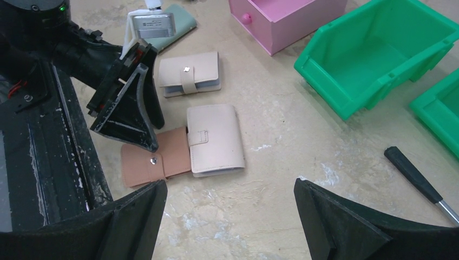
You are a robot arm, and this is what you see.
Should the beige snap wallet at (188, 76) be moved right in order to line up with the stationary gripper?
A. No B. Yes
B
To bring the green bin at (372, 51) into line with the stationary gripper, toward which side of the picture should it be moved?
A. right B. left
B
